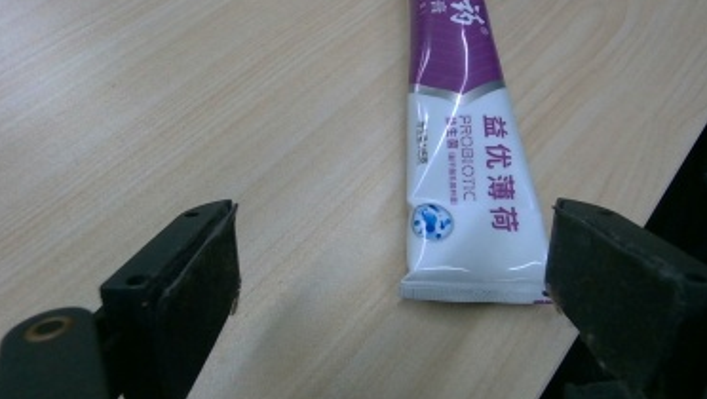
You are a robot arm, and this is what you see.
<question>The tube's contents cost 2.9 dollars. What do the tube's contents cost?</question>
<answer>2.9 dollars</answer>
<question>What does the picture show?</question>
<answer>The picture shows a purple and white tube on a light wooden surface between two black gripper fingers.</answer>
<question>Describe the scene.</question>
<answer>A white and purple tube with Chinese writing lies on a light wood-grain surface. Two dark gripper fingers reach in from the lower left and lower right. A black area shows past the edge of the surface on the right.</answer>
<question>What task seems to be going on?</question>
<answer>The gripper seems to be reaching to pick up a tube lying on the table.</answer>
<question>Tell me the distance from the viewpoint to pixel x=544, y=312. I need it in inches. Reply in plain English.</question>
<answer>Measured from the camera, pixel x=544, y=312 is 4.9 in away.</answer>
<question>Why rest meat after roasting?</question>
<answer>Resting lets the juices settle back into the meat so it stays moist when cut.</answer>
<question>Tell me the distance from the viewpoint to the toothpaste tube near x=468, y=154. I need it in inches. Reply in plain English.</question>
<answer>The distance between the lens and the toothpaste tube near x=468, y=154 is 5.3 in.</answer>
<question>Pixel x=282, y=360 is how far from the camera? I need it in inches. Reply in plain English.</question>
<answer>The image puts pixel x=282, y=360 at a depth of 4.6 in.</answer>
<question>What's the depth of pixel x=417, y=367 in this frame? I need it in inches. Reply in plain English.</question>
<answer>The z-distance from the camera to pixel x=417, y=367 is 4.6 in.</answer>
